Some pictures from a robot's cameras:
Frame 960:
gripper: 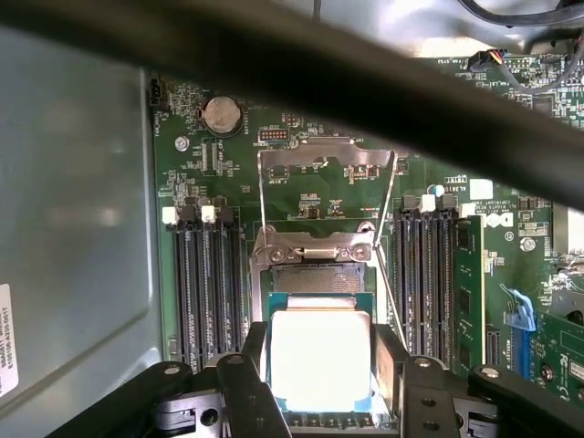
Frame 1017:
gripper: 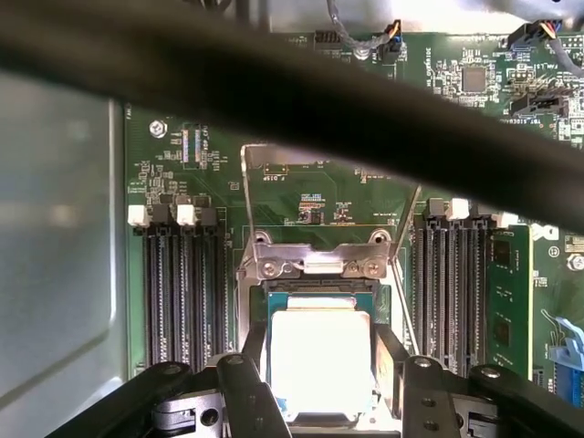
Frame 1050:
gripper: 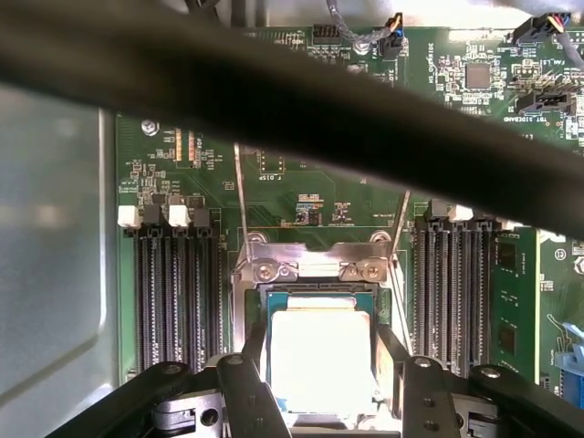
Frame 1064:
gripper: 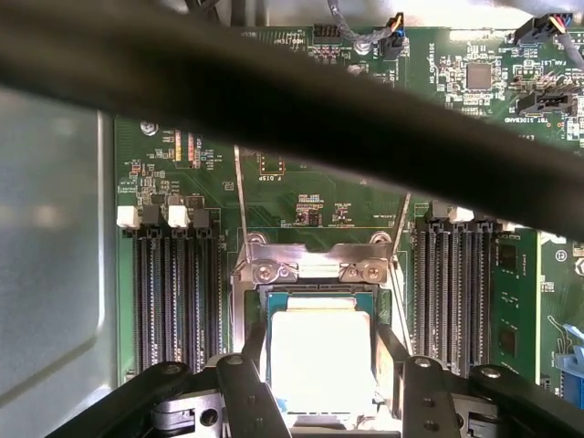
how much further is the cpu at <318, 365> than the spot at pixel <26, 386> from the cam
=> Roughly 4.0 cm
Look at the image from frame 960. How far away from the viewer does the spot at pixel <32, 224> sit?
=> Roughly 10.8 cm
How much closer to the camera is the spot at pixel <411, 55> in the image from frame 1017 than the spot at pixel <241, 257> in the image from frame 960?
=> 3.7 cm
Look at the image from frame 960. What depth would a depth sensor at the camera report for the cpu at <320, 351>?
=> Roughly 14.6 cm
